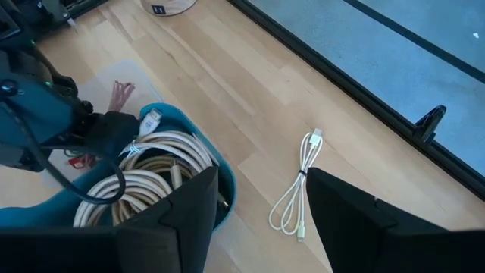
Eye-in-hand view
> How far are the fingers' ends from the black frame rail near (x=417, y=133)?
About 389 mm from the black frame rail near (x=417, y=133).
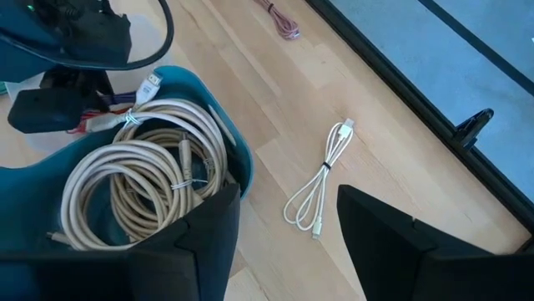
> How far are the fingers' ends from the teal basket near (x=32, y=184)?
About 356 mm from the teal basket near (x=32, y=184).
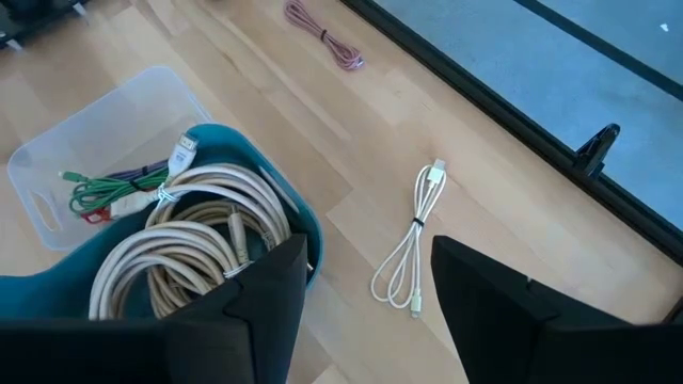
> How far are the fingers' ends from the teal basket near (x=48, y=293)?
About 363 mm from the teal basket near (x=48, y=293).
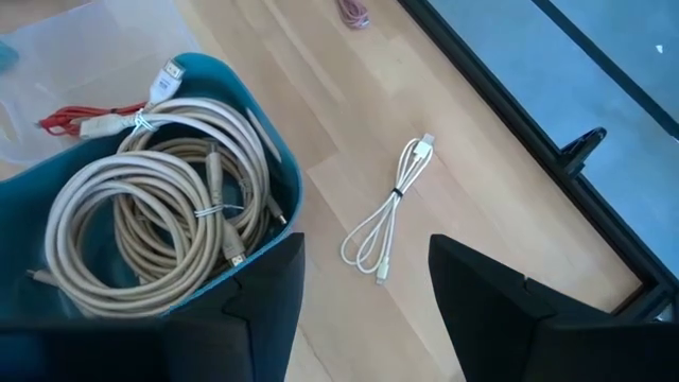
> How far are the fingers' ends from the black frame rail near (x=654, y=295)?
About 422 mm from the black frame rail near (x=654, y=295).
